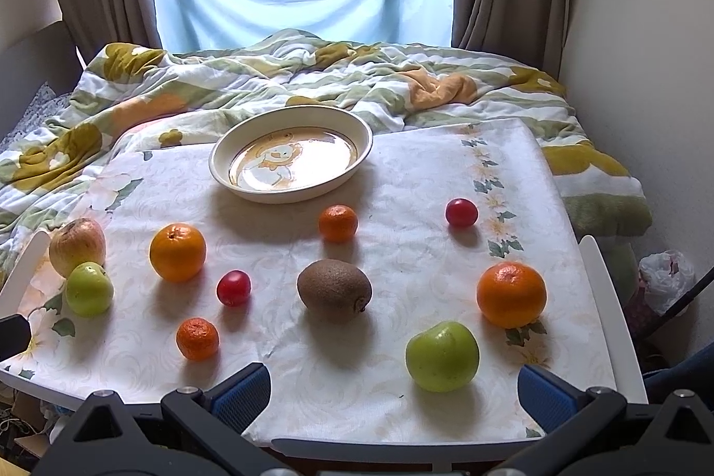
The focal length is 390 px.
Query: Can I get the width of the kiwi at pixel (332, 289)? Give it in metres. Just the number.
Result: 0.058
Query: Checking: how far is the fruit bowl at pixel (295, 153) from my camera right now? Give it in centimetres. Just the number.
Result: 45.3
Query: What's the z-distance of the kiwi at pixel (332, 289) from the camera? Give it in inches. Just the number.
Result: 11.3
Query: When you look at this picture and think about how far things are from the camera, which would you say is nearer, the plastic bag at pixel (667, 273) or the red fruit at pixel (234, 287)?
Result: red fruit
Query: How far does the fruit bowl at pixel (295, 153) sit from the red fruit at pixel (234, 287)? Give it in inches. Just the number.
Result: 8.5
